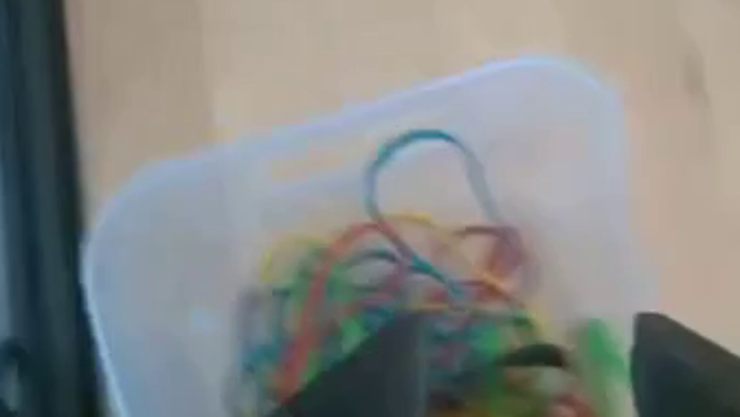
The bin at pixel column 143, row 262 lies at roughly 25 centimeters from the camera.
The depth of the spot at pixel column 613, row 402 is 22 centimeters.
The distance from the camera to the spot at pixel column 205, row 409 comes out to 23 centimeters.
